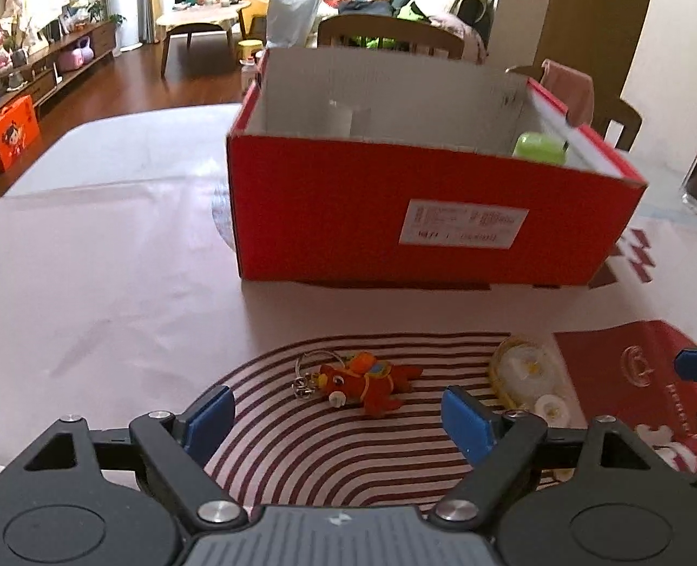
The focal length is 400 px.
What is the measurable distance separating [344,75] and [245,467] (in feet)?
1.135

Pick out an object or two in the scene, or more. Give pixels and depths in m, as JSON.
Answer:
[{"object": "orange toy keychain", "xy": [363, 379], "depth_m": 0.211}, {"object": "red box", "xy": [430, 206], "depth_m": 0.229}, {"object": "pale cylinder", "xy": [342, 117], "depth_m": 0.334}, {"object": "green-capped bottle", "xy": [541, 146], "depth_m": 0.291}]

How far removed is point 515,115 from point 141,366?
0.428 meters

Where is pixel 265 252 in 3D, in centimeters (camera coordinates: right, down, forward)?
(-5.2, -1.9, 25.0)

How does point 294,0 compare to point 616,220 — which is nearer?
point 616,220

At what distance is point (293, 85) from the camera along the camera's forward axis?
35.9 cm

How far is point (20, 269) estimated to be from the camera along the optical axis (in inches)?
9.94

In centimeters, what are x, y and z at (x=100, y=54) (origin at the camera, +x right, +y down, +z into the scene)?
(-235.8, -223.7, 290.3)

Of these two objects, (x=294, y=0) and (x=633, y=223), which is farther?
(x=294, y=0)

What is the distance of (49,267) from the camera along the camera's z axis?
258 mm

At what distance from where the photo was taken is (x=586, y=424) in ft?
0.695

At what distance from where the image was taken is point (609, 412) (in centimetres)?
21.8

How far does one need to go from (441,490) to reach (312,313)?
13.3 cm

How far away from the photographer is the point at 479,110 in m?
0.392

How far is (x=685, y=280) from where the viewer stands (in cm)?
33.0

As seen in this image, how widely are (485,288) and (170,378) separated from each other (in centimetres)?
22.1

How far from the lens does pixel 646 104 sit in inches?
33.91

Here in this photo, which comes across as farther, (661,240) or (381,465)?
(661,240)
